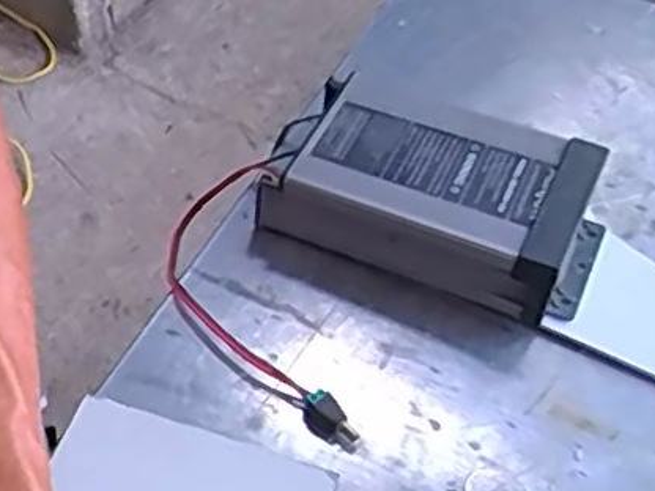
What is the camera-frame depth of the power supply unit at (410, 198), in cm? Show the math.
Edge pixels: (259, 187), (552, 293)
True size parallel to the image plane: about 18.7 cm
Size in the image = sqrt((552 - 259)^2 + (293 - 187)^2) = 312 px
Focal length: about 960 px
Depth = focal length * true size / size in the image = 960 * 18.7 / 312 = 57.5 cm
